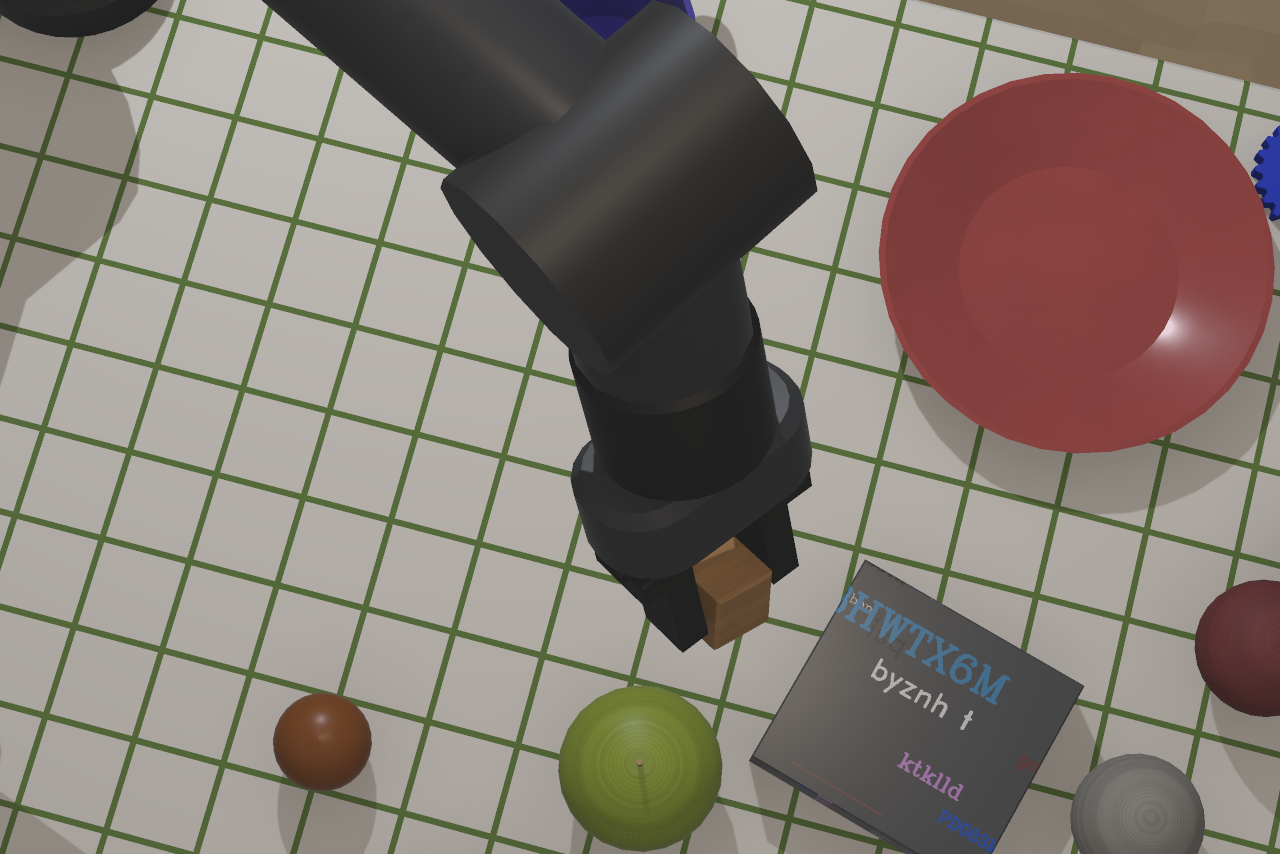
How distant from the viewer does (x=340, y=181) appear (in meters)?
1.085

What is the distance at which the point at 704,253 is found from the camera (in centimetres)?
71.7

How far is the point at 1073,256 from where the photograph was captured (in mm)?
1070

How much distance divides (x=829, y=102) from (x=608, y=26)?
111 mm

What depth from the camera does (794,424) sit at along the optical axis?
83.4 cm

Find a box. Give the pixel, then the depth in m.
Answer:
[916,721], 1.000 m

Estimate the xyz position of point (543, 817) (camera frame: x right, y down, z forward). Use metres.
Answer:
(-0.043, 0.173, 1.023)

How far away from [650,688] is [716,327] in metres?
0.275

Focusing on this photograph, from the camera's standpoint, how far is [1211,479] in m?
1.052

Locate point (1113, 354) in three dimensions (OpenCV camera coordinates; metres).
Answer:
(0.218, -0.033, 1.060)

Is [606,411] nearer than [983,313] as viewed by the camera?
Yes

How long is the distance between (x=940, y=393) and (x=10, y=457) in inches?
16.76

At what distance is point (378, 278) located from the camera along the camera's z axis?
1075 mm

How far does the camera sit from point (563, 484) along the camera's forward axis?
105.4 cm

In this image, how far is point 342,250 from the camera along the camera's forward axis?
107.8 centimetres

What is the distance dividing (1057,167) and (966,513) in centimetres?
17.0

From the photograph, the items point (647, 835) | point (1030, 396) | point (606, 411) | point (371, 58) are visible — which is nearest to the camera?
point (371, 58)

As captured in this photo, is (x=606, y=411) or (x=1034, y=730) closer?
(x=606, y=411)

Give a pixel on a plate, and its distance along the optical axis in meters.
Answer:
(1076, 263), 1.069 meters
